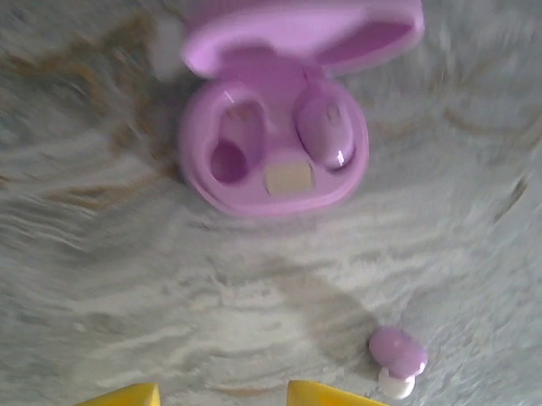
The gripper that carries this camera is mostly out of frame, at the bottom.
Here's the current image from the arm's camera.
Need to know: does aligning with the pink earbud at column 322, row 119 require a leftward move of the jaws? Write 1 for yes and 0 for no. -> 0
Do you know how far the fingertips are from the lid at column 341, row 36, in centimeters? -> 10.3 centimeters
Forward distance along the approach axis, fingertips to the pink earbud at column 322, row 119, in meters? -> 0.056 meters
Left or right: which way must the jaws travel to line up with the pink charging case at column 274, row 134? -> right
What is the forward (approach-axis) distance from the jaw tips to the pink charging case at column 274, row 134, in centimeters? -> 5.2 centimeters
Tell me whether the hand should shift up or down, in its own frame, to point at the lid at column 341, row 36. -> up
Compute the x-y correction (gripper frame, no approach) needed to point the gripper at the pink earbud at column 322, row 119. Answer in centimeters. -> 2.9 centimeters to the right and 5.5 centimeters up
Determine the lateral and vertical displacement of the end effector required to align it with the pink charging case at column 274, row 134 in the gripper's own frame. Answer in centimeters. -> 1.5 centimeters to the right and 5.1 centimeters up
